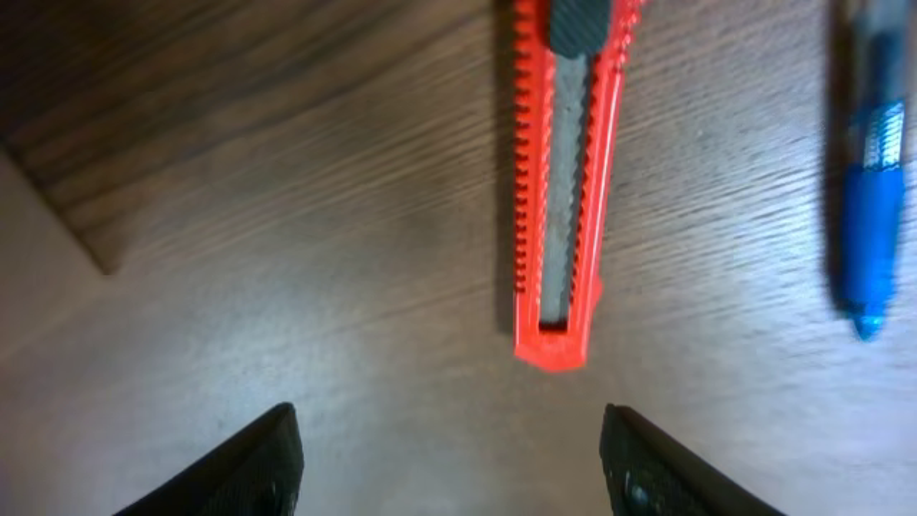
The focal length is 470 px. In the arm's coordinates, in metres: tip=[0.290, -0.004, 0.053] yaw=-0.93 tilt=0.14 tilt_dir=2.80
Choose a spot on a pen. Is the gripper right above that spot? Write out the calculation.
Pen: at (874, 181)
Where the gripper would land: (478, 272)
Offset right in the picture: about 0.096 m
Offset up in the picture: about 0.038 m
Picture right, in the arm's axes = (cos(yaw), sin(yaw)) = (cos(-0.93), sin(-0.93)) = (0.598, -0.802)
Picture up, in the arm's axes = (-sin(yaw), cos(yaw)) = (0.802, 0.598)
Move = offset right * picture right + offset up * picture up = 0.096 * (0.598, -0.802) + 0.038 * (0.802, 0.598) = (0.088, -0.054) m
Target = tip + move = (0.290, -0.004) + (0.088, -0.054) = (0.378, -0.058) m
Distance to move = sqrt(0.088^2 + (-0.054)^2) = 0.103 m
Lined up (within 0.02 m)? 0.103 >= 0.02, so no
